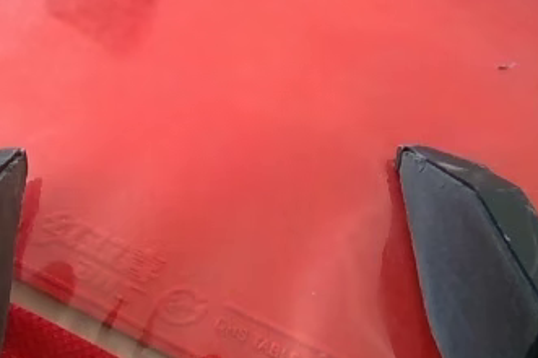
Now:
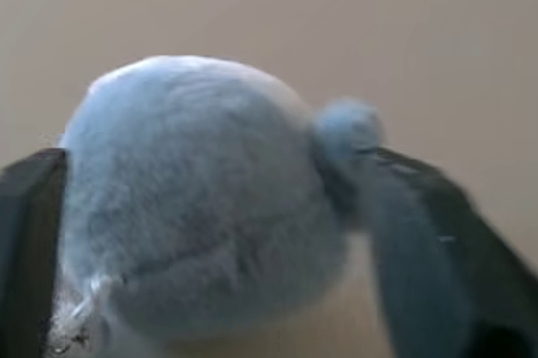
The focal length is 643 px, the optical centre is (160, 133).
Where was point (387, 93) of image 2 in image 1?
out of view
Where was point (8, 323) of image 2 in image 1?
on the gripper
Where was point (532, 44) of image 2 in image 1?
out of view
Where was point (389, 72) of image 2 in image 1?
out of view
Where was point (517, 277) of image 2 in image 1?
on the gripper
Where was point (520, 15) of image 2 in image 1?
out of view
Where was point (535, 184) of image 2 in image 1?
out of view
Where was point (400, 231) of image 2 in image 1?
on the gripper
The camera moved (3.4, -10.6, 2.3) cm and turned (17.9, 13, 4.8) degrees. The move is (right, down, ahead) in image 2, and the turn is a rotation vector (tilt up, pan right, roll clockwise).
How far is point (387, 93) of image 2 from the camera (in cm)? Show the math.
In image 1: out of view, so can't triangulate
Depth by eye ~ 25.3 cm
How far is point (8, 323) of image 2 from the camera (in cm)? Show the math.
In image 1: it moves with the camera, so can't triangulate
Depth by eye ~ 8.0 cm
